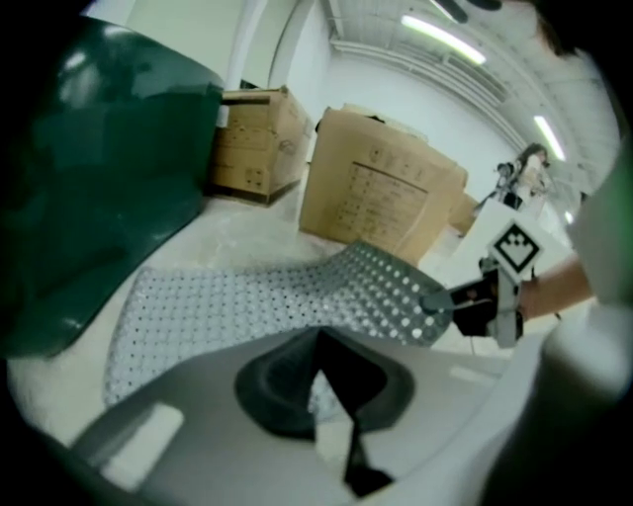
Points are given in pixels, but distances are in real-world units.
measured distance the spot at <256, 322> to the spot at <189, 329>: 13.8 cm.
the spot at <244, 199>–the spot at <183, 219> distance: 33.7 cm.
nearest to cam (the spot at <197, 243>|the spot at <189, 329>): The spot at <189, 329>.
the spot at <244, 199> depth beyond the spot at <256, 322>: 41.6 cm.
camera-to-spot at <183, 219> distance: 41.6 cm.
